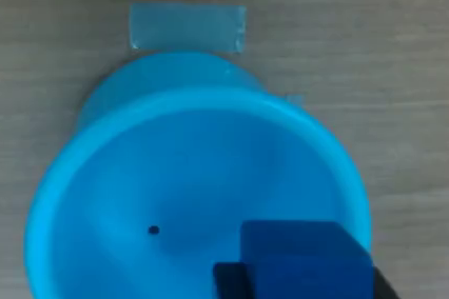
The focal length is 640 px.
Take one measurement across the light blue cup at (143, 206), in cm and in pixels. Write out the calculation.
Physical size ~ 9.2 cm
Endpoints: (25, 265), (316, 122)
Size in the image = sqrt((316 - 25)**2 + (265 - 122)**2) = 324 px
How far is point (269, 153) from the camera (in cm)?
25.0
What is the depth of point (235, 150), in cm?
25.4
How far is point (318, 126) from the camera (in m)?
0.18
